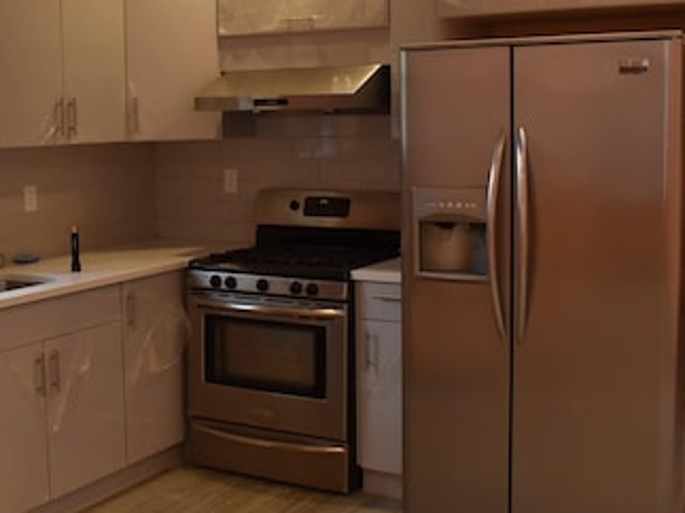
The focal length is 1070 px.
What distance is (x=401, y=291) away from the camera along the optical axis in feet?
12.6

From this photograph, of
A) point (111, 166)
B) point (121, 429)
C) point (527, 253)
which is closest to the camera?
point (527, 253)

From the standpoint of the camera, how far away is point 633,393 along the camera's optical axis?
3.47m

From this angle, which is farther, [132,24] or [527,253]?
[132,24]

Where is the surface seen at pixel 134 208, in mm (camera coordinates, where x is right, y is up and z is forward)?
(-1006, 230, 5125)

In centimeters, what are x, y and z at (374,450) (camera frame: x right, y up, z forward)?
(12, -74, 418)

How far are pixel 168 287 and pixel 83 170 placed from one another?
80cm

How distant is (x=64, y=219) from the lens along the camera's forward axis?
468cm

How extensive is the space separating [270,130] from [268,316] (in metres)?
1.06

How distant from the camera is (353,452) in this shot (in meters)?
4.22

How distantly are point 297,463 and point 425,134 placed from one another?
1.47 metres

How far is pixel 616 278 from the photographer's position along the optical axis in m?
3.45

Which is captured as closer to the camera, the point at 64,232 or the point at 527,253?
the point at 527,253

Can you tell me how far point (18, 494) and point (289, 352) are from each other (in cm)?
118

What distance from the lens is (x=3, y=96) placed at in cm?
385

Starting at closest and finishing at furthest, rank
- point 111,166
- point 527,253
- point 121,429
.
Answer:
1. point 527,253
2. point 121,429
3. point 111,166

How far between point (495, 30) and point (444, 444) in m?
1.76

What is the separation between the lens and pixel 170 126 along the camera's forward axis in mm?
4576

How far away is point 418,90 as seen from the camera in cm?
360

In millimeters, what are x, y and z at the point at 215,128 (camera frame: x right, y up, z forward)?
(-565, 570, 4724)

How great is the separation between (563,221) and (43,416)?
1900 mm

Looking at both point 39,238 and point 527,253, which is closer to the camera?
point 527,253

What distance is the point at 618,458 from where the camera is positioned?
3.52m
